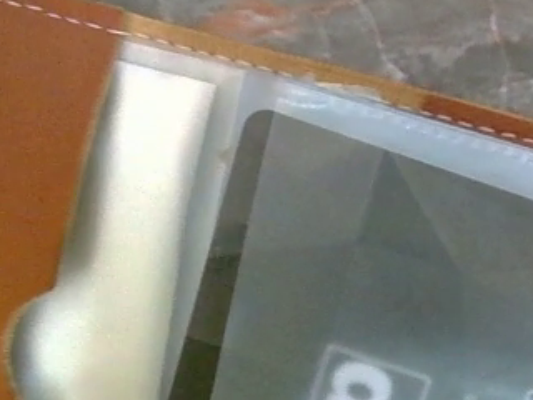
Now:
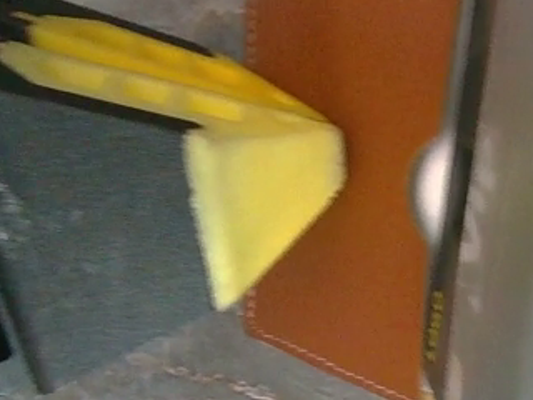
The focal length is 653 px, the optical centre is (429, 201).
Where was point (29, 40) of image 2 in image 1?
out of view
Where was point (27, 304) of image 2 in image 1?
out of view
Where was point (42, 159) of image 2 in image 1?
out of view
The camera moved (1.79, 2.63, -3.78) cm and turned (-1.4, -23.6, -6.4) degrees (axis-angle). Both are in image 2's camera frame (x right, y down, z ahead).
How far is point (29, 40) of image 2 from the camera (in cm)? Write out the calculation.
Same point in image 1: out of view, so can't triangulate
Depth: about 12.1 cm
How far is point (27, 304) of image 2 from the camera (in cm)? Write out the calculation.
Same point in image 1: out of view, so can't triangulate
Depth: about 10.7 cm
